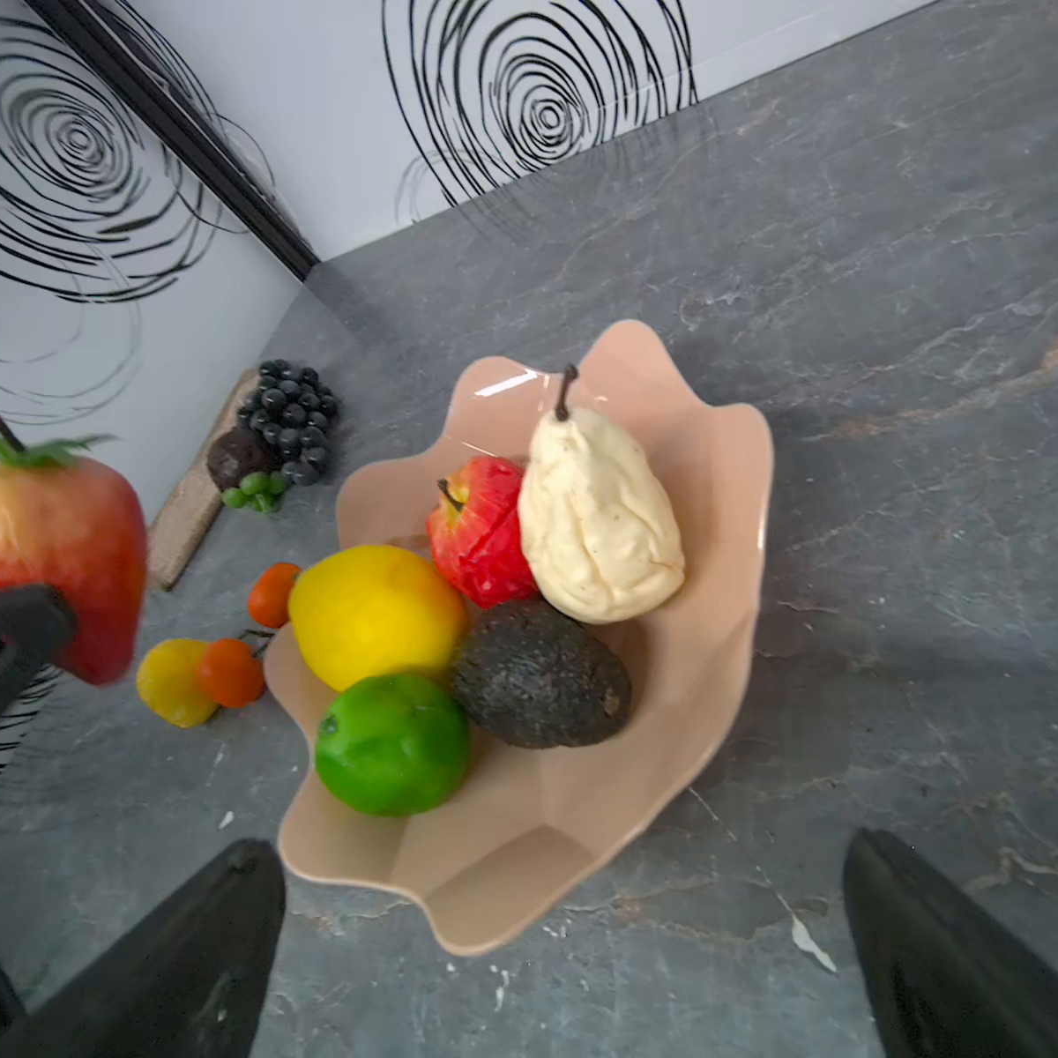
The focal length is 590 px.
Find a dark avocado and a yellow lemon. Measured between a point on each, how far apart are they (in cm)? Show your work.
Dark avocado: pixel (541, 685), depth ≈ 21.9 cm
Yellow lemon: pixel (377, 611), depth ≈ 25.8 cm
Gap across the image ≈ 7.5 cm
Depth gap = 25.8 - 21.9 = 3.9 cm
Total distance = √(gap across the image² + depth gap²) = √(7.5² + 3.9²) = 8.5 cm
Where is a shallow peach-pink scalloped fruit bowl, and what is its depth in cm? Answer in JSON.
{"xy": [488, 857], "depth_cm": 21.7}
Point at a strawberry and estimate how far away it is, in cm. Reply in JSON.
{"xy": [42, 519], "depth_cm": 16.8}
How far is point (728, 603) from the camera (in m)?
0.21
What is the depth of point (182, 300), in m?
0.73
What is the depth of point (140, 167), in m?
0.70
